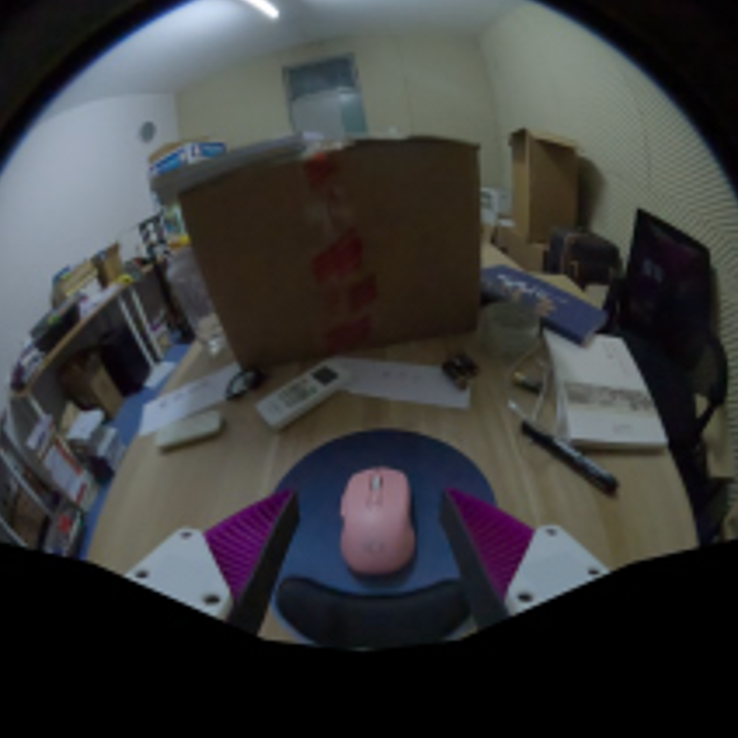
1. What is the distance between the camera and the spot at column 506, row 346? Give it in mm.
Somewhere near 420 millimetres.
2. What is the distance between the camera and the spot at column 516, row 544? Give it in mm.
Somewhere near 88 millimetres.
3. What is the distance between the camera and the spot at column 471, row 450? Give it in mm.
Somewhere near 314 millimetres.
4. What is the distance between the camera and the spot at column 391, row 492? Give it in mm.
Somewhere near 253 millimetres.
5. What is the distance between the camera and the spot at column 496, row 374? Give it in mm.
Somewhere near 405 millimetres.
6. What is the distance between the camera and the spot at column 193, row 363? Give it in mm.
Somewhere near 548 millimetres.
